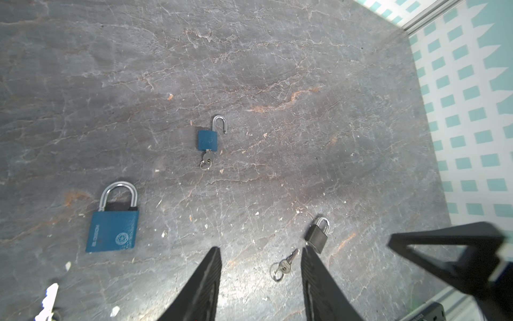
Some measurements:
Operator: The larger blue padlock near <112, 230> gets reached by a sideways scan starting at the image centre if the scan goes which way, left or right?
Robot: left
Operator: Suppose the robot is aiming for the small blue padlock near <207, 140> but is positioned above the black padlock near <318, 236> by mistake. To fix this, should it move left or right?
Robot: left
Operator: From the camera's view, a person staring at the key near <206, 160> hears 'look at the black padlock near <318, 236>'. Which way do they turn, right or left?
Robot: right
Operator: Which side of the key near <206, 160>, left or right in the camera view, faces away from the larger blue padlock near <112, 230>?
Robot: right
Operator: If a lamp at the camera lit two equally pale objects, which would get less light, the larger blue padlock near <112, 230> or the black padlock near <318, 236>?
Robot: the black padlock
